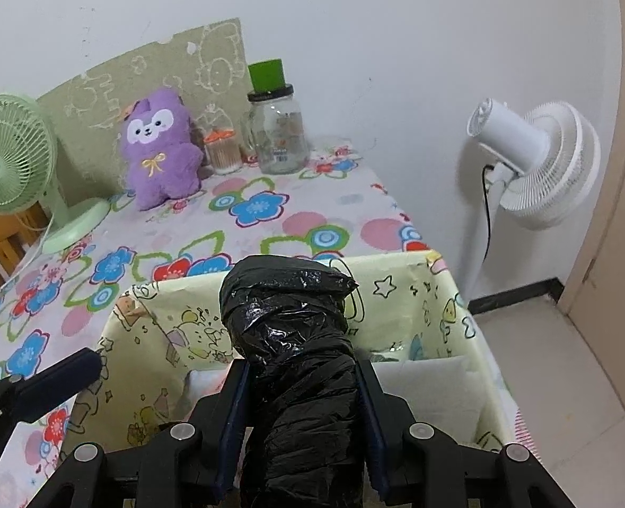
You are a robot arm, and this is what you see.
> How far from the camera would you say the black bag roll located at 298,375 is?
Roughly 0.099 m.
> Estimate the distance from the camera to the box located at 463,327.
Depth: 0.133 m.
> So how far is the box located at 463,327 from the black bag roll located at 298,375?
Looks like 0.080 m.
> For the log: distance between the fuzzy purple plush located at 160,152 and the point at 209,17?
Approximately 0.272 m.
> Camera-wise, the flowered bench located at 251,221 or the point at 130,221, which is closer?
The flowered bench located at 251,221 is closest.
